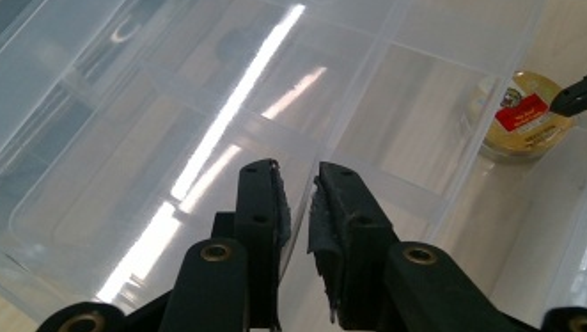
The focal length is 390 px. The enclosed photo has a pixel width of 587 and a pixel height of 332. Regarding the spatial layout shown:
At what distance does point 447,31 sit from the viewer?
354 millimetres

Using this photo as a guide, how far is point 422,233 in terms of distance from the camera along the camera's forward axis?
0.926 ft

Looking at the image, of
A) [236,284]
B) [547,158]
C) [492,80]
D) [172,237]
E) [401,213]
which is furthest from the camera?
[492,80]

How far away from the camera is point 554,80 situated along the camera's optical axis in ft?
1.107

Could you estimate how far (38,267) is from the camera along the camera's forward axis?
25.3cm

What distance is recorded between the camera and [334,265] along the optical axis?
0.279 feet

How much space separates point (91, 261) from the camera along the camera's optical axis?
25.3cm

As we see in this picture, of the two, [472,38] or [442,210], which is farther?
[472,38]

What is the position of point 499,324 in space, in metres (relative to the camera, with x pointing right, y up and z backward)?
(0.030, -0.023, -0.058)

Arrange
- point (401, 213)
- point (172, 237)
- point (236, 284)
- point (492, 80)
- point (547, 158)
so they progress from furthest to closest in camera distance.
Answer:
point (492, 80) > point (547, 158) > point (401, 213) > point (172, 237) > point (236, 284)

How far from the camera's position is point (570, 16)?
36.3cm

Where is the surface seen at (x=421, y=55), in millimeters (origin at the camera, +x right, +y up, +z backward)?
(112, 97, -352)

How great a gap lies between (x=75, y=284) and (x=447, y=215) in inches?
10.63

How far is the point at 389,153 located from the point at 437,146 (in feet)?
0.125

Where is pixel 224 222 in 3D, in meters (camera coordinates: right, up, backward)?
(-0.017, -0.014, -0.091)

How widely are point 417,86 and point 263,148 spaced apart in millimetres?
149

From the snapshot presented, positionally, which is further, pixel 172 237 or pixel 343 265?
pixel 172 237

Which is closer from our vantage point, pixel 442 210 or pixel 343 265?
pixel 343 265

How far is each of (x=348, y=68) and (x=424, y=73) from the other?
0.251 feet

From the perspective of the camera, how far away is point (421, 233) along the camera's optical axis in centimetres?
28.3

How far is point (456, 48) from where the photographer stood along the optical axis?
1.139 feet

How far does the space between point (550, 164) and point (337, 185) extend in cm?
27.7

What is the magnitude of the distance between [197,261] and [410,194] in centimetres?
24.9
